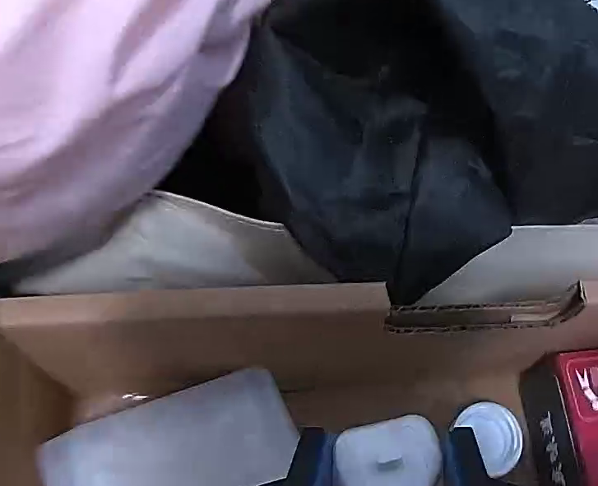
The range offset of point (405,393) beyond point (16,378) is 4.9 centimeters.
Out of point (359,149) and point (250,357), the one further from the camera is point (359,149).
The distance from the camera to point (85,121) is 13.4 centimeters.
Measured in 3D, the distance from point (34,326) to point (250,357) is 6.8 centimeters.
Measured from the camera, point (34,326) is 13.1 centimeters away.
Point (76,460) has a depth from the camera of 13.2 centimeters.
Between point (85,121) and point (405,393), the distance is 14.8 centimeters.
